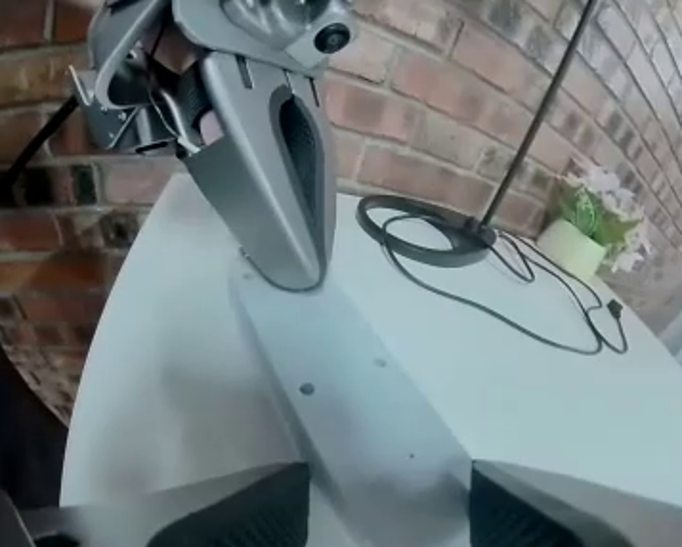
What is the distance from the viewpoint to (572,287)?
378 mm

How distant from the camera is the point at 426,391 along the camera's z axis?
0.510 feet

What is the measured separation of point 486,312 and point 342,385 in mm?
190

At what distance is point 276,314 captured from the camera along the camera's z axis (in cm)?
13.4

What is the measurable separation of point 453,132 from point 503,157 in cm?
10.6

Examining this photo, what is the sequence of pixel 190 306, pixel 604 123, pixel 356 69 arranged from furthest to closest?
pixel 604 123
pixel 356 69
pixel 190 306

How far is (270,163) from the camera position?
0.112m

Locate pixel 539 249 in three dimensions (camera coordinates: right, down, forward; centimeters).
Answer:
(38.0, -5.8, 47.8)

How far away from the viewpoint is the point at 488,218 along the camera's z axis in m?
0.372

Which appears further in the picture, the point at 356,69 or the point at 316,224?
the point at 356,69

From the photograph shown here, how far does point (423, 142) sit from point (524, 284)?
0.231 m

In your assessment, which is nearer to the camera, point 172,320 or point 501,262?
point 172,320

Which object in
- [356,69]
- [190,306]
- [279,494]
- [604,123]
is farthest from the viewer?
[604,123]

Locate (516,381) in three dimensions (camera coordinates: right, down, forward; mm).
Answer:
(130, 79, 178)

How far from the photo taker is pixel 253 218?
4.71 inches

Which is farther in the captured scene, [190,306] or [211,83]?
[190,306]

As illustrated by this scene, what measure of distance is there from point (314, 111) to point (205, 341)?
135 mm

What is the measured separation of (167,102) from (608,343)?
0.470 m

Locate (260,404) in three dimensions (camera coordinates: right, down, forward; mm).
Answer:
(-40, 61, 128)

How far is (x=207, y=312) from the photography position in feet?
0.541

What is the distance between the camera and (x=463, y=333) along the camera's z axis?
0.209 meters

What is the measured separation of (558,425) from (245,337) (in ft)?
0.723

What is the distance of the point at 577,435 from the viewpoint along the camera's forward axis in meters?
0.145
